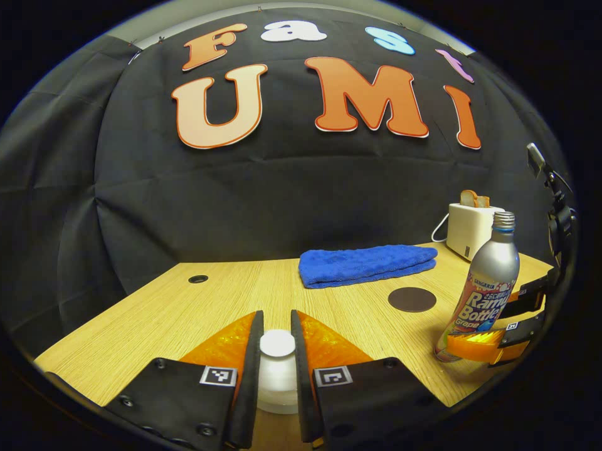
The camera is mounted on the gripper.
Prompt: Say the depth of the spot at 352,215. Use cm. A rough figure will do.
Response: 56cm

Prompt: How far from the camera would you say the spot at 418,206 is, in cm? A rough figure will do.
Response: 56cm

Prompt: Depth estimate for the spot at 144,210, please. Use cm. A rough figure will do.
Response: 50cm

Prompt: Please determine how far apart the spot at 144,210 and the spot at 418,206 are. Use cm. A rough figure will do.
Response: 88cm

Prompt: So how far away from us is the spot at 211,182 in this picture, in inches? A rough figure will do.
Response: 21in

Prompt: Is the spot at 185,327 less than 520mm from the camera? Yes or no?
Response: yes

